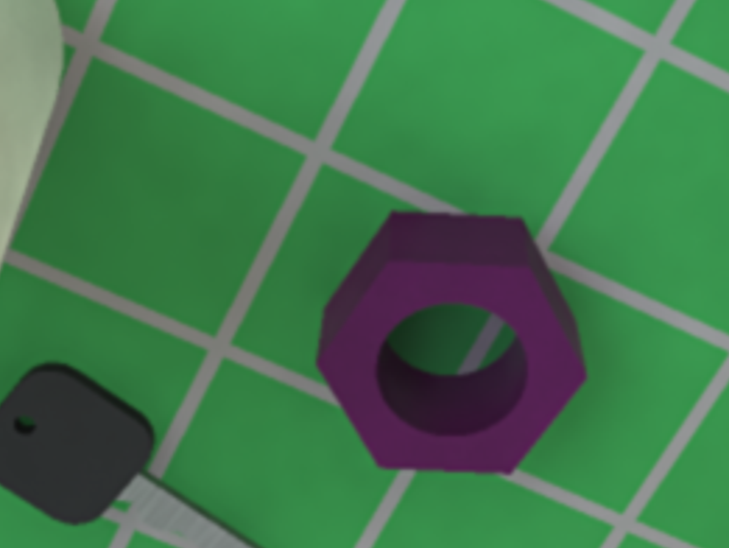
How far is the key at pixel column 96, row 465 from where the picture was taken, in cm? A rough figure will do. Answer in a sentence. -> Measured from the camera, the key at pixel column 96, row 465 is 26 cm away.
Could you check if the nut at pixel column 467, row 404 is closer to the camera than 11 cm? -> nope
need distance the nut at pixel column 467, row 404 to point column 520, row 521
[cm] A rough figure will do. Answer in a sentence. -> Going straight from the nut at pixel column 467, row 404 to point column 520, row 521 covers 4 cm.
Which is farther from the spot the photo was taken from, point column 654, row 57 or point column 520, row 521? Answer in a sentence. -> Between point column 654, row 57 and point column 520, row 521, the object deeper in the scene is point column 520, row 521.
